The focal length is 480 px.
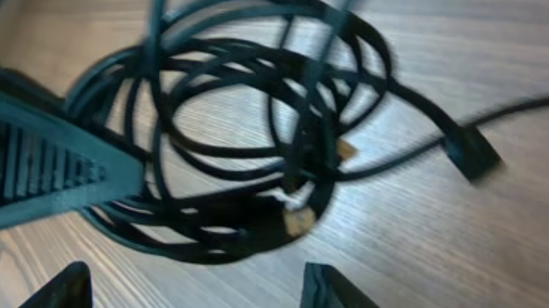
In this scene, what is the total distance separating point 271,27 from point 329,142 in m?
0.24

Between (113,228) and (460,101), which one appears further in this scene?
(460,101)

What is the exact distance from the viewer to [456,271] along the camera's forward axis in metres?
0.29

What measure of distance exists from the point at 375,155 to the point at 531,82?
9.8 cm

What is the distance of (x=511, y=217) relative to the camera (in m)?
0.28

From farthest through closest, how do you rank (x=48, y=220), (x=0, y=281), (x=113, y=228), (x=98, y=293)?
(x=0, y=281) > (x=48, y=220) > (x=98, y=293) > (x=113, y=228)

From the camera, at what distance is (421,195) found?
31.0cm

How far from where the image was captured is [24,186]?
0.590 feet

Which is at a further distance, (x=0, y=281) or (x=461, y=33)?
(x=0, y=281)

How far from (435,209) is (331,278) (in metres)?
0.23

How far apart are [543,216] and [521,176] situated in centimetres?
2.3

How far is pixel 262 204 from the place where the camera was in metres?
0.21

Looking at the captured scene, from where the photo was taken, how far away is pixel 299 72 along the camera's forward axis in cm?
20.1

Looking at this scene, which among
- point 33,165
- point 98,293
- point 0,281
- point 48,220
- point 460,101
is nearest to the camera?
point 33,165

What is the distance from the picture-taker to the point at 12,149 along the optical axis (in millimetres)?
176

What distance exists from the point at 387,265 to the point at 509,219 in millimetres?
72

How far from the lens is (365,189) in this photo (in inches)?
13.10

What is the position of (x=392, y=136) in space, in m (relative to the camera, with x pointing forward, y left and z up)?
(0.331, -0.075, 0.013)

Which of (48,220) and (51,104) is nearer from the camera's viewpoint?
(51,104)

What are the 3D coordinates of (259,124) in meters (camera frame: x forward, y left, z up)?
(0.402, 0.014, 0.025)

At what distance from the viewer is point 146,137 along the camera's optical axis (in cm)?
49.1

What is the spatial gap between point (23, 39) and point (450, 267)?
2.554 feet

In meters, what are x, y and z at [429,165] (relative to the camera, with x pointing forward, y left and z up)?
(0.311, -0.092, -0.006)
